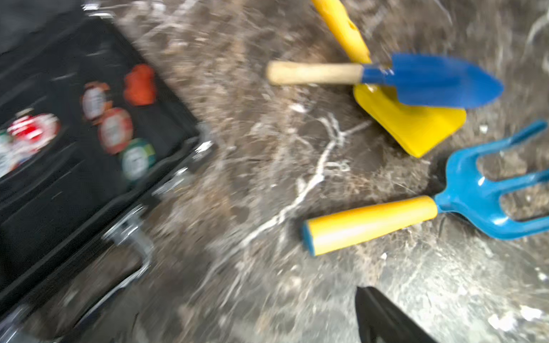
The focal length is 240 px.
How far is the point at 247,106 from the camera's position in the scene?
0.247 m

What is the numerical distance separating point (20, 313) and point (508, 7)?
0.529 m

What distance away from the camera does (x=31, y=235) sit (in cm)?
19.1

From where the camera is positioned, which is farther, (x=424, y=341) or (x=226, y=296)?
(x=226, y=296)

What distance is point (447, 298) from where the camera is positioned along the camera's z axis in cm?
20.1

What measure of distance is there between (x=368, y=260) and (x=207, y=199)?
0.472ft

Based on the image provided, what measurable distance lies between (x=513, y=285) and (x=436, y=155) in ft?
0.337

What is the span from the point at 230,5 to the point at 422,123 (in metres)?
0.249

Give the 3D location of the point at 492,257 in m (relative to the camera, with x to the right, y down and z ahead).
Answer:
(0.166, 0.062, 0.212)

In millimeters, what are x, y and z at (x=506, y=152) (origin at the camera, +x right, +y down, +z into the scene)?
(202, -16, 239)

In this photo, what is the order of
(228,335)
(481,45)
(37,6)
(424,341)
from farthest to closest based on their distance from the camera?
1. (481,45)
2. (37,6)
3. (228,335)
4. (424,341)

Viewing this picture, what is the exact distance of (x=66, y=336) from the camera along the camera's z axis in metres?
0.177

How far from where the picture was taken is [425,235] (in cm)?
21.5

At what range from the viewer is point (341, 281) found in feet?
0.661

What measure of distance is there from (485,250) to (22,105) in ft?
1.476

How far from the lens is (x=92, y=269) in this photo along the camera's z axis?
194 millimetres

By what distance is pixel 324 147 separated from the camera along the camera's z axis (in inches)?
9.27

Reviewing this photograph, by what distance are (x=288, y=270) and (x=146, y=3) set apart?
0.346 m

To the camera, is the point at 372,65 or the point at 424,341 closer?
the point at 424,341

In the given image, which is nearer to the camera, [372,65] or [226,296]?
[226,296]

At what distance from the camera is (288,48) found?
0.270 metres

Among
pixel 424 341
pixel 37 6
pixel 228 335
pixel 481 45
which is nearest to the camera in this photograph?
pixel 424 341

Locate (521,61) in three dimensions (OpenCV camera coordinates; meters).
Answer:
(0.243, -0.103, 0.268)
